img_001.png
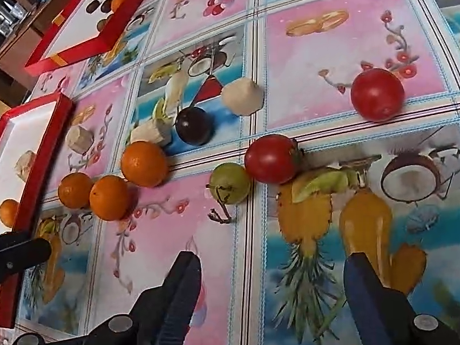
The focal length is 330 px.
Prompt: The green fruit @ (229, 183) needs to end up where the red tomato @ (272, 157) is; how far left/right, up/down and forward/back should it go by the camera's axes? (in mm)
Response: right: 25; up: 14; back: 6

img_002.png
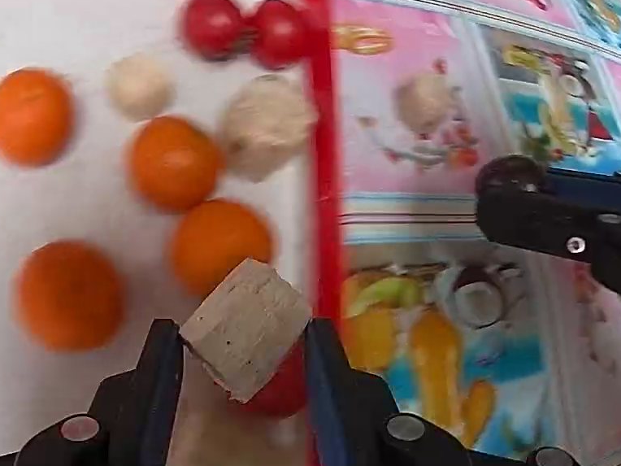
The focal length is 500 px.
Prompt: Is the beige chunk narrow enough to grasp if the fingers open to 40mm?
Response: Yes

